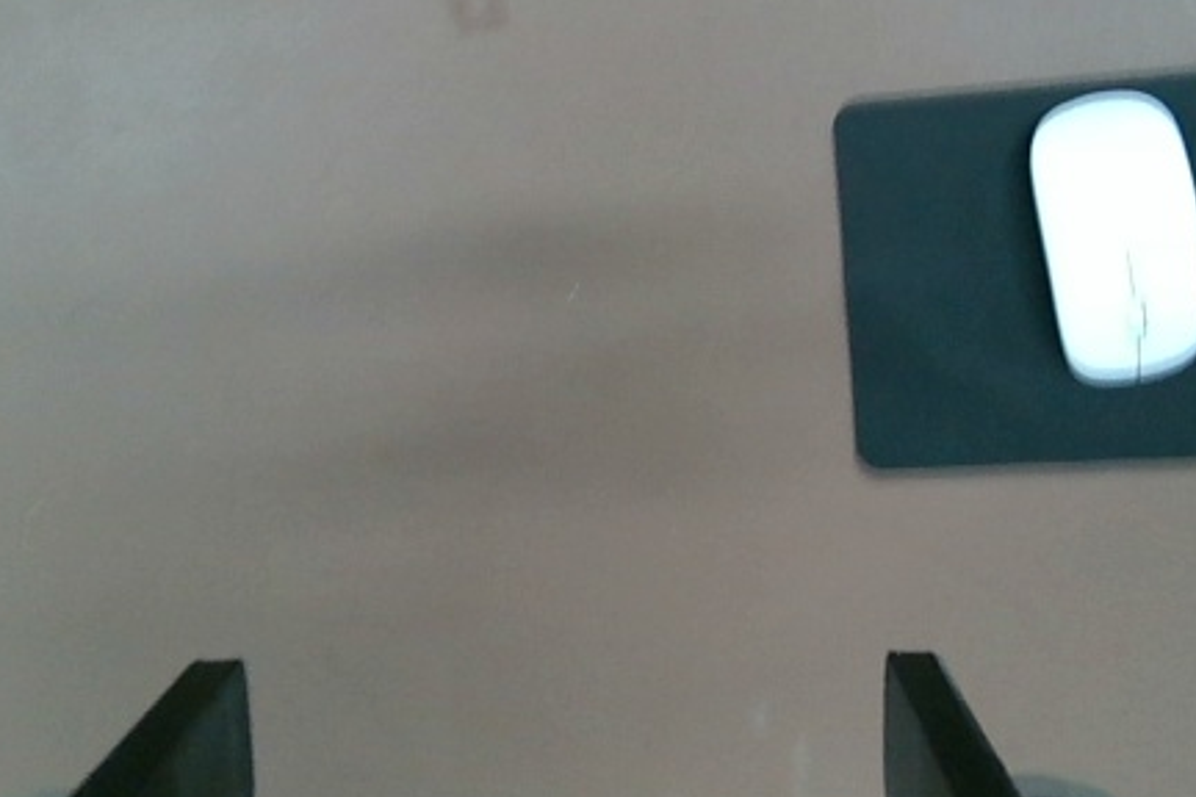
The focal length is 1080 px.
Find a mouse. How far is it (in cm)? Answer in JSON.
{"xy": [1122, 278], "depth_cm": 42.1}
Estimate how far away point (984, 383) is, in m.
0.457
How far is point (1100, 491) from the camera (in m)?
0.458
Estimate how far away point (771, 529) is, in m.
0.484
